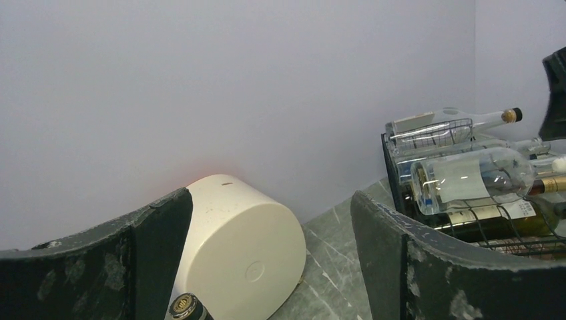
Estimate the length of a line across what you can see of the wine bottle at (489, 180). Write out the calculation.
Real size ≈ 9.6 cm
Edge pixels: (485, 149), (493, 204)
Size in the image = √((493 - 485)² + (204 - 149)²) = 56 px
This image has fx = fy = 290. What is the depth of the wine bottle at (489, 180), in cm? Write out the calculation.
Depth = focal length × real size / size in the image = 290 × 9.6 / 56 = 49.7 cm
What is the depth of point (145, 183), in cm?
56.4
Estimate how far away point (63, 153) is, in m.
0.49
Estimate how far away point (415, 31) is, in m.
0.68
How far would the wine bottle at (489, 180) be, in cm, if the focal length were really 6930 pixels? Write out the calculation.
Depth = focal length × real size / size in the image = 6930 × 9.6 / 56 = 1188.0 cm
